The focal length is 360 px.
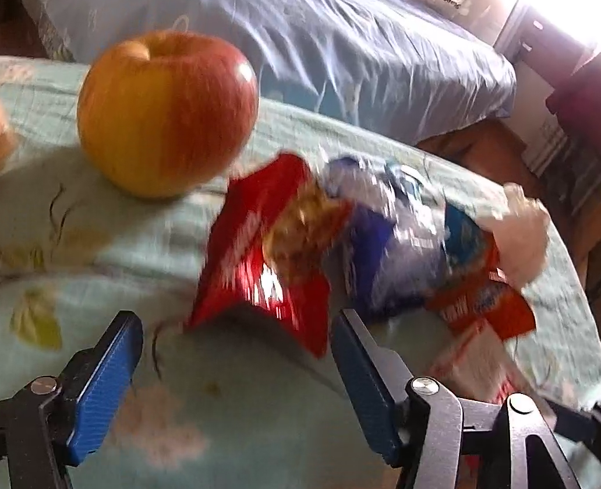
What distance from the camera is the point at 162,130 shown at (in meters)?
0.135

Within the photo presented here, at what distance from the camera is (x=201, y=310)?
132 mm

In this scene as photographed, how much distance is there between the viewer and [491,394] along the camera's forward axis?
0.146m

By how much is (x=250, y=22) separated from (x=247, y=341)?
30.5 cm

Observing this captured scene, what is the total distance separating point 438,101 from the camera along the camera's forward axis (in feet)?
2.218

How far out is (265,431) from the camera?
0.130 m

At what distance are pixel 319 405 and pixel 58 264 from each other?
0.431 feet

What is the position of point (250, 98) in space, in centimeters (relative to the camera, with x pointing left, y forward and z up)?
(2.2, 15.7, 6.8)

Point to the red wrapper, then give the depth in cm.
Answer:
(268, 260), 13.9 cm

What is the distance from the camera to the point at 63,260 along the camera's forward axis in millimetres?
136

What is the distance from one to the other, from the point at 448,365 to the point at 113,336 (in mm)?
137

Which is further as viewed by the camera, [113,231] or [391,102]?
[391,102]

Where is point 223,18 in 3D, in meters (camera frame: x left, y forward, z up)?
(0.065, 0.290, 0.216)

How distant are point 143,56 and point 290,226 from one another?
102mm

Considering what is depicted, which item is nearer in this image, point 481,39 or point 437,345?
point 437,345

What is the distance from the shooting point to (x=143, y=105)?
0.421 feet

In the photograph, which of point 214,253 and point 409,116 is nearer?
point 214,253

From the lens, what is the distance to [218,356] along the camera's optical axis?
0.142 meters
